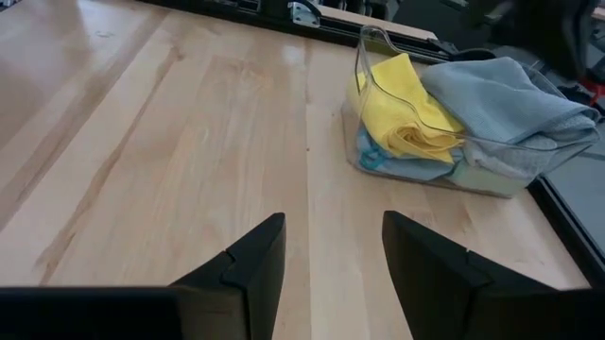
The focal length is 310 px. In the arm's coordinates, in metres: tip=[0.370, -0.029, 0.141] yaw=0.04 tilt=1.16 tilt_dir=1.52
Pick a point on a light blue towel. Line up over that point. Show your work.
Light blue towel: pixel (376, 157)
Going straight down, the gripper lands: below the image
Gap right in the image ≈ 0.099 m
Gap up in the image ≈ 0.194 m
Image right, in the arm's axes = (cos(yaw), sin(yaw)) = (cos(0.04), sin(0.04)) = (0.999, 0.040)
Image up, in the arm's axes = (-sin(yaw), cos(yaw)) = (-0.040, 0.999)
Move = gap right × image right + gap up × image up = 0.099 × (0.999, 0.040) + 0.194 × (-0.040, 0.999) = (0.091, 0.198) m
New position = tip + move = (0.370, -0.029) + (0.091, 0.198) = (0.461, 0.169) m
Distance to move = √(0.091² + 0.198²) = 0.218 m
Lined up before moving (within 0.02 m)? 0.218 ≥ 0.02, so no
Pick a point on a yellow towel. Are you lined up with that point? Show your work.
Yellow towel: pixel (401, 118)
Going straight down, the gripper lands: below the image
Gap right in the image ≈ 0.103 m
Gap up in the image ≈ 0.191 m
Image right, in the arm's axes = (cos(yaw), sin(yaw)) = (cos(0.04), sin(0.04)) = (0.999, 0.040)
Image up, in the arm's axes = (-sin(yaw), cos(yaw)) = (-0.040, 0.999)
Move = gap right × image right + gap up × image up = 0.103 × (0.999, 0.040) + 0.191 × (-0.040, 0.999) = (0.095, 0.195) m
New position = tip + move = (0.370, -0.029) + (0.095, 0.195) = (0.465, 0.166) m
Distance to move = √(0.095² + 0.195²) = 0.217 m
Lined up (within 0.02 m)? 0.217 ≥ 0.02, so no
